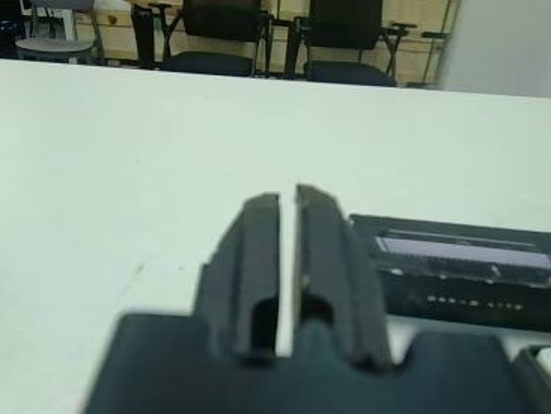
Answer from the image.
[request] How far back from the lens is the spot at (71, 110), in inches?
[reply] Roughly 17.8 in
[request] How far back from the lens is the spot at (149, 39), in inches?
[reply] Roughly 93.5 in
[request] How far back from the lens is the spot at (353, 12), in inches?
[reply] Roughly 97.7 in
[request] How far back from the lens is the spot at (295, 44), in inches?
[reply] Roughly 99.1 in
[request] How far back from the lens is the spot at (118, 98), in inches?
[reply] Roughly 19.7 in
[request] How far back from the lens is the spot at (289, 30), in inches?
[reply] Roughly 100.5 in
